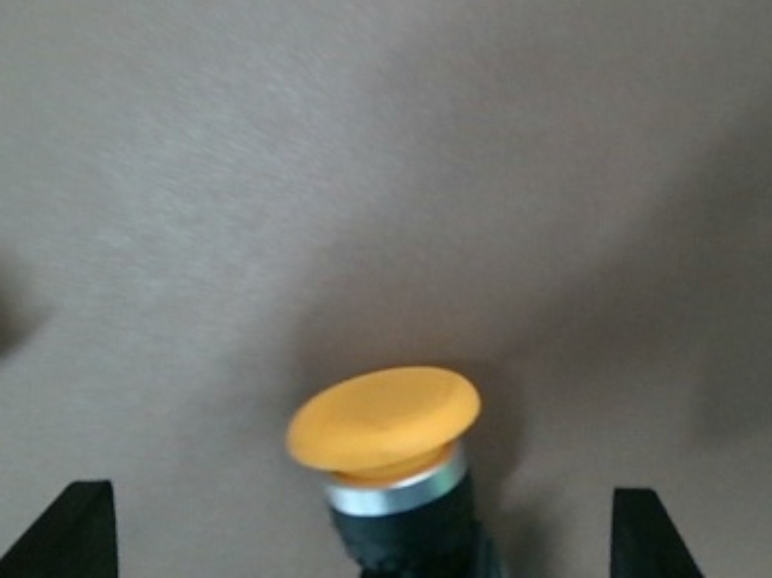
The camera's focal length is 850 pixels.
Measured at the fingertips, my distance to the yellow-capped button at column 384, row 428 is 1.6 centimeters.
